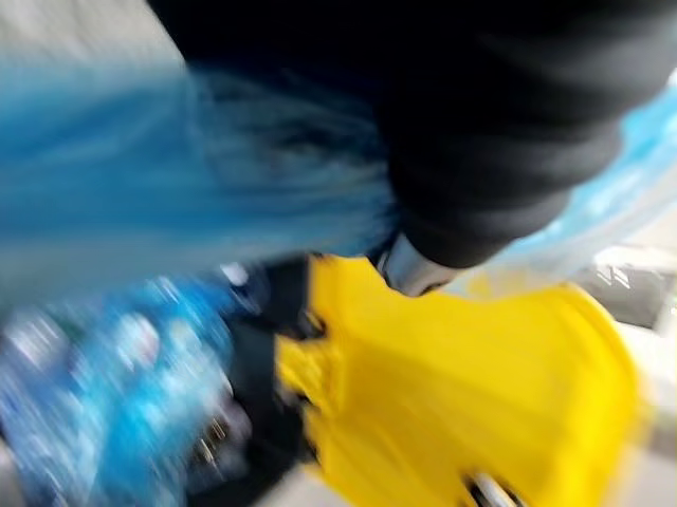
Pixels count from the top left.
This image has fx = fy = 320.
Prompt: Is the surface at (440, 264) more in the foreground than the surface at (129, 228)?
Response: yes

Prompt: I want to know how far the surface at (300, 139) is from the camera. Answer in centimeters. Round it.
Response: 8 cm from the camera.

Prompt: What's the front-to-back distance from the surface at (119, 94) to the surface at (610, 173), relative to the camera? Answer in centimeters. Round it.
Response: About 2 cm.

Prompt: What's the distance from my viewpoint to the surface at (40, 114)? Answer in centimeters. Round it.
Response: Estimated at 9 cm.

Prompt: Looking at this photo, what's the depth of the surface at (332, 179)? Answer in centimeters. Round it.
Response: The surface at (332, 179) sits about 8 cm away.

